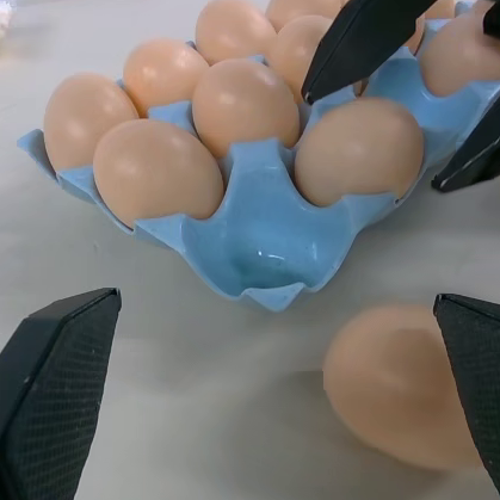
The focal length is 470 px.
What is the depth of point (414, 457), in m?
0.109
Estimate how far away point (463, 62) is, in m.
0.189
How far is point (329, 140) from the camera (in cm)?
15.7
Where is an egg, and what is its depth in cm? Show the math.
Pixel: (87, 103)
Edges: (46, 153), (116, 83)
Apparent span = √((116 − 46)² + (153 − 83)²) = 99 px
Real span ≈ 3.8 cm
Depth = focal length × real span ÷ apparent span = 470 × 3.8 ÷ 99 = 18.0 cm
